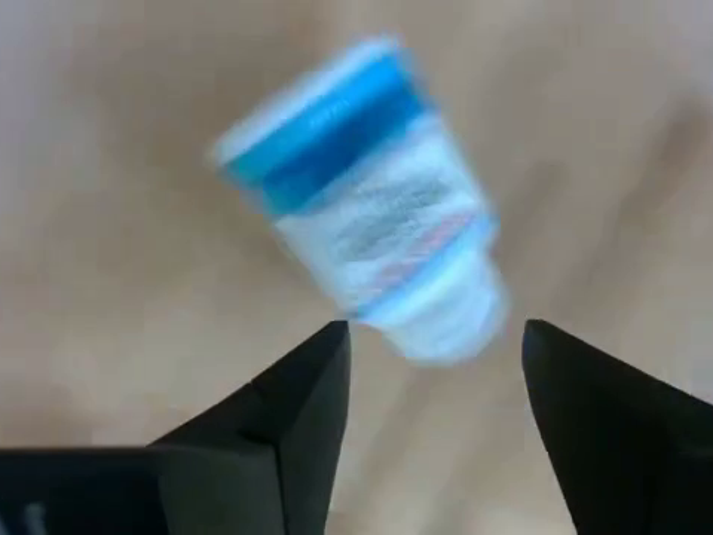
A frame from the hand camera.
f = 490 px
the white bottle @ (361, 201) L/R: Left.
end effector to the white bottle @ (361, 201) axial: 21 millimetres.
